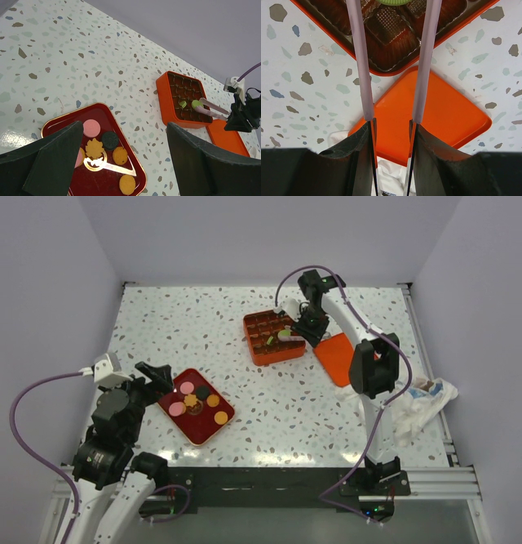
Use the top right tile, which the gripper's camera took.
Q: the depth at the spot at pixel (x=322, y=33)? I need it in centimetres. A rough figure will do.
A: 18 centimetres
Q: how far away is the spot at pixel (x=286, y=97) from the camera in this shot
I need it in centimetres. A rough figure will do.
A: 23 centimetres
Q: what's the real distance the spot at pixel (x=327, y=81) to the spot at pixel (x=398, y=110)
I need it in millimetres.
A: 109 millimetres
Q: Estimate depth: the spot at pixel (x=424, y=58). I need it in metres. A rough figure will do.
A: 0.10 metres
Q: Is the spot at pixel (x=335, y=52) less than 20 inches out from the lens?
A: yep
